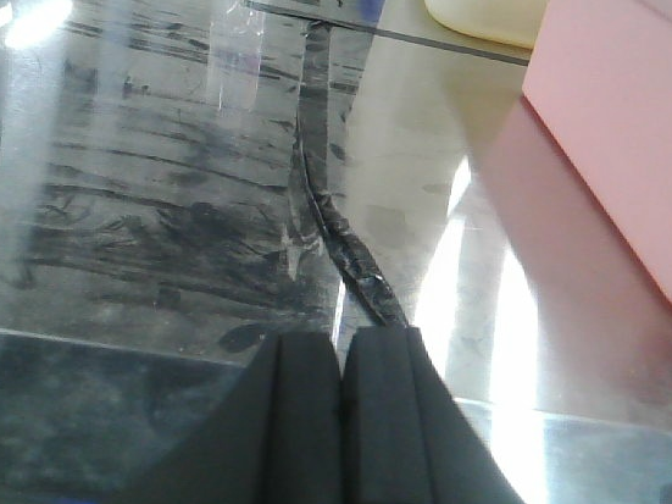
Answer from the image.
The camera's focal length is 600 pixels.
Prompt: dist the surface at (515, 398) to the black tape strip seen at (333, 208)? In mm, please. A rough figure will do.
Response: ~103 mm

Prompt: For this image, determine the depth of the black tape strip seen at (333, 208). In mm, please. A rough figure will do.
Response: ~247 mm

Prompt: Guess how far the surface at (577, 131) is from the lens. In mm, please. A rough figure will do.
Response: ~319 mm

Prompt: distance from camera to the surface at (268, 4)? In mm, please. A rough figure will do.
Response: ~439 mm

